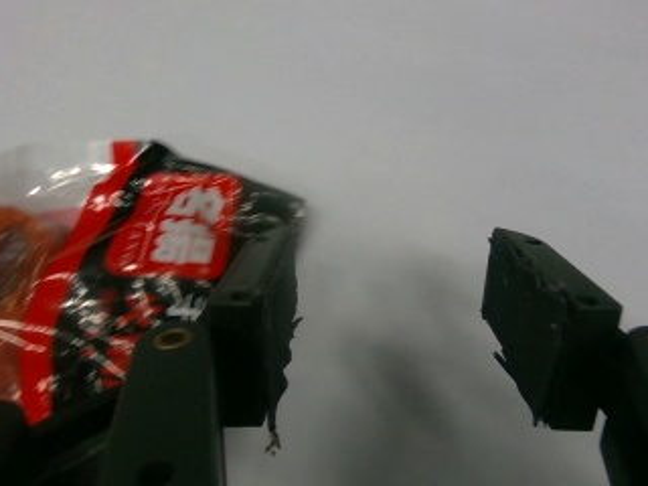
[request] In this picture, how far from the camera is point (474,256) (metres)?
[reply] 0.143m
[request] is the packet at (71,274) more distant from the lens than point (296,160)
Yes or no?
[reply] No
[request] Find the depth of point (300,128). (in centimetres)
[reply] 17.5cm
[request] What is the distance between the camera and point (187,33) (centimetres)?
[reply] 21.0cm
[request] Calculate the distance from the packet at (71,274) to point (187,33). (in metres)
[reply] 0.139m
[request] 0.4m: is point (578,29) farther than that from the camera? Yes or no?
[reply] No
